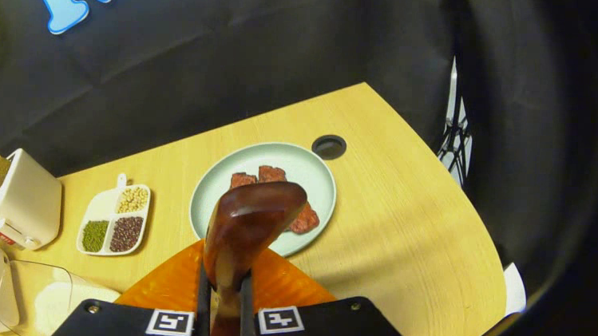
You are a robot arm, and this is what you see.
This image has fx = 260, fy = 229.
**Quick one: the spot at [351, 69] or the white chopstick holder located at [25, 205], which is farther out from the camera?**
spot at [351, 69]

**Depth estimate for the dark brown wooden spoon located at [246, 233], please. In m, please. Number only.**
0.077

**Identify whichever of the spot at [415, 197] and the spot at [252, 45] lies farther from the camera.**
spot at [252, 45]

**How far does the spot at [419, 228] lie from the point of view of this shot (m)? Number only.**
0.287

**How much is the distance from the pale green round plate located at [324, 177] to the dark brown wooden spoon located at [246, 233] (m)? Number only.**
0.273

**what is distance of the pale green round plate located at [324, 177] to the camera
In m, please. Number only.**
0.346

